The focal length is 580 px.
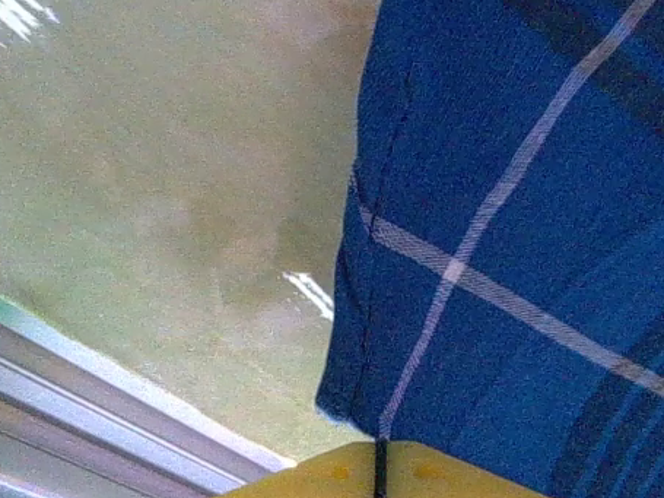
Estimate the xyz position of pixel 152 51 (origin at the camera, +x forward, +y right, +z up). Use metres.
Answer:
(0.081, -0.025, 0.027)

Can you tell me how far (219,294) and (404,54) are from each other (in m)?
0.053

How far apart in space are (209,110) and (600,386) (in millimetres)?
101

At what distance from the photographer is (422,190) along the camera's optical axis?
0.311ft

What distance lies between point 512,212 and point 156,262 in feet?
0.205

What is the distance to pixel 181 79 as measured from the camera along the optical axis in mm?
84

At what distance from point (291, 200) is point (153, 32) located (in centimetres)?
3.2

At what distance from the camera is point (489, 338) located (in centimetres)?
11.3

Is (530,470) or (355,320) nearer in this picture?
(355,320)

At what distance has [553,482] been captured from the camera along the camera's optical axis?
0.136m

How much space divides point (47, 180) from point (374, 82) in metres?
0.052

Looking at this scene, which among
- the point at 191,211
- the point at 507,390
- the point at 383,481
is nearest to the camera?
the point at 383,481

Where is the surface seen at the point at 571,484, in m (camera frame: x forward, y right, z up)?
(0.137, 0.059, -0.058)

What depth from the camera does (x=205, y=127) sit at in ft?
0.289

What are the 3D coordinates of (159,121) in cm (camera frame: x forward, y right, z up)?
(8.7, -2.5, 1.9)

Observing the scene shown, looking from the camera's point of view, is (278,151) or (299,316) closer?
(278,151)

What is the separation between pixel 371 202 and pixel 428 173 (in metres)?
0.011

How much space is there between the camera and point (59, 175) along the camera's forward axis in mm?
89

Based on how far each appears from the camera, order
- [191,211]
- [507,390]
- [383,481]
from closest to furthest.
1. [383,481]
2. [191,211]
3. [507,390]

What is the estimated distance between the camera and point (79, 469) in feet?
0.473

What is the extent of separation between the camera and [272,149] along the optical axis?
0.091 m

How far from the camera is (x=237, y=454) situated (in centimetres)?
16.1

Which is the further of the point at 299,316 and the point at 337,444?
the point at 337,444
